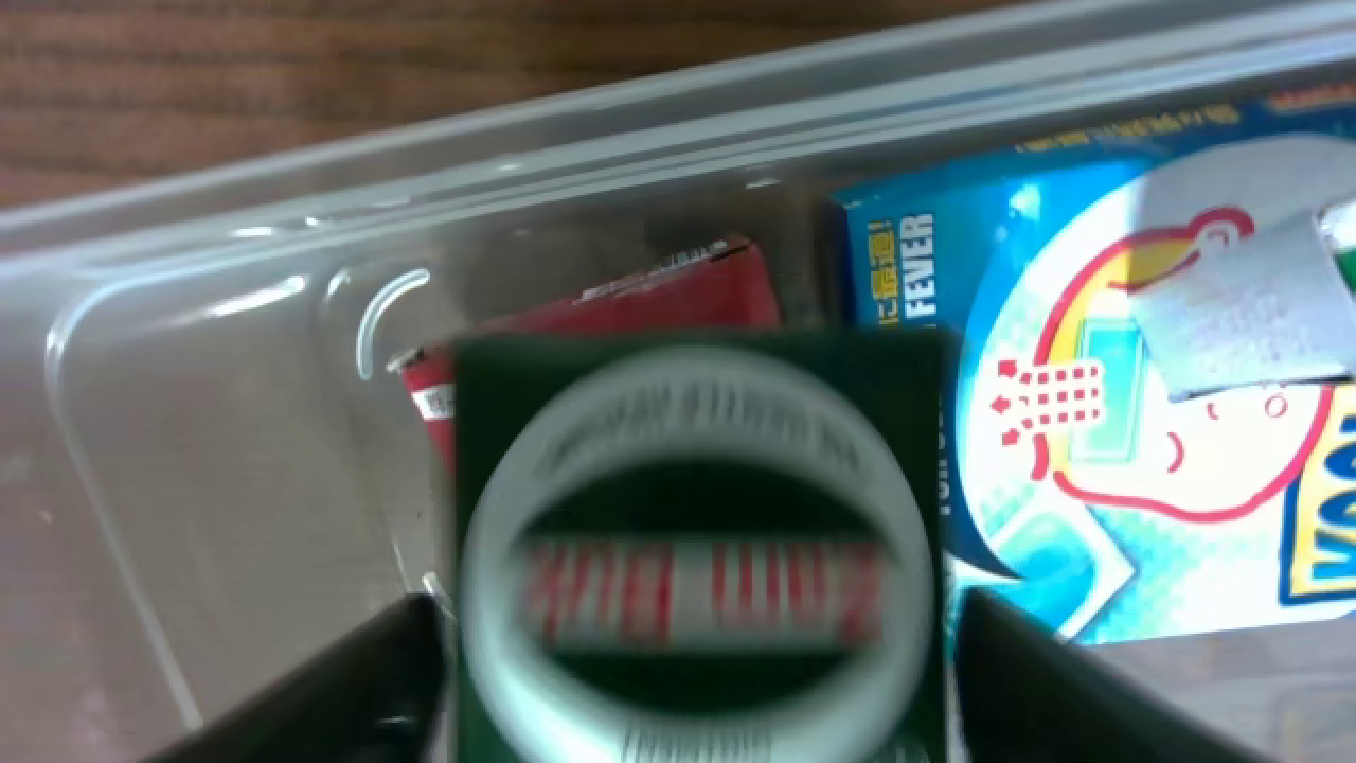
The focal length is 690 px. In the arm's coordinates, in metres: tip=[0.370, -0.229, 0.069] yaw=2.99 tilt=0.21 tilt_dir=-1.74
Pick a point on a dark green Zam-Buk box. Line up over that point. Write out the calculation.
Dark green Zam-Buk box: pixel (700, 552)
Going straight down, the gripper lands at: (678, 626)
Error right in the picture ≈ 0.003 m
Error up in the picture ≈ 0.017 m
Picture right, in the arm's axes = (cos(yaw), sin(yaw)) = (cos(2.99), sin(2.99)) = (-0.989, 0.151)
Picture up, in the arm's axes = (-sin(yaw), cos(yaw)) = (-0.151, -0.989)
Move = error right · picture right + error up · picture up = 0.003 · (-0.989, 0.151) + 0.017 · (-0.151, -0.989) = (-0.006, -0.016) m
New position = tip + move = (0.370, -0.229) + (-0.006, -0.016) = (0.364, -0.245) m
Length of the move = √((-0.006)² + (-0.016)²) = 0.017 m
Lined up before the move (within 0.02 m)? 0.017 < 0.02, so yes
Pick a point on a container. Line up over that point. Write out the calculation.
Container: pixel (223, 520)
Going straight down, the gripper lands at: (678, 626)
Error right in the picture ≈ -0.119 m
Error up in the picture ≈ -0.023 m (measured in the arm's xy plane; from this camera angle, the point appears above the landing spot)
Picture right, in the arm's axes = (cos(yaw), sin(yaw)) = (cos(2.99), sin(2.99)) = (-0.989, 0.151)
Picture up, in the arm's axes = (-sin(yaw), cos(yaw)) = (-0.151, -0.989)
Move = error right · picture right + error up · picture up = -0.119 · (-0.989, 0.151) + (-0.023) · (-0.151, -0.989) = (0.121, 0.005) m
New position = tip + move = (0.370, -0.229) + (0.121, 0.005) = (0.491, -0.224) m
Length of the move = √(0.121² + 0.005²) = 0.121 m
Lined up before the move (within 0.02 m)? 0.121 ≥ 0.02, so no
